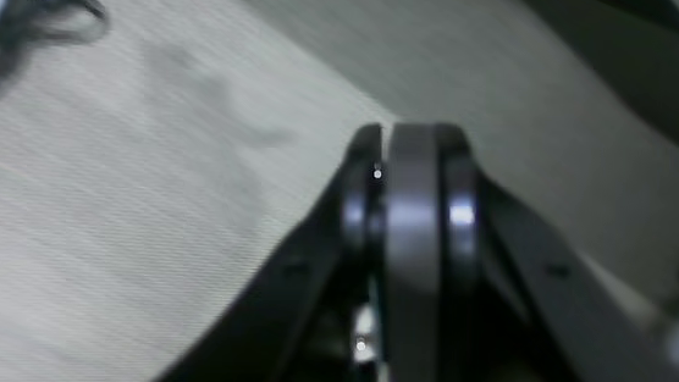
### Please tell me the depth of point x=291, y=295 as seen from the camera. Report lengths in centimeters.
Point x=291, y=295 sits about 8.1 cm away.

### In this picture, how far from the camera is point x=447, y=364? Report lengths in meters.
Looks like 0.098 m.

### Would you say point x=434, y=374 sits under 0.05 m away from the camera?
No.

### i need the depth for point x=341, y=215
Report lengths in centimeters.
That's 9.6 cm.

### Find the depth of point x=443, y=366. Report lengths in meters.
Maybe 0.098 m.

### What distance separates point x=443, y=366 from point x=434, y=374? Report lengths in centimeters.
0.2 cm

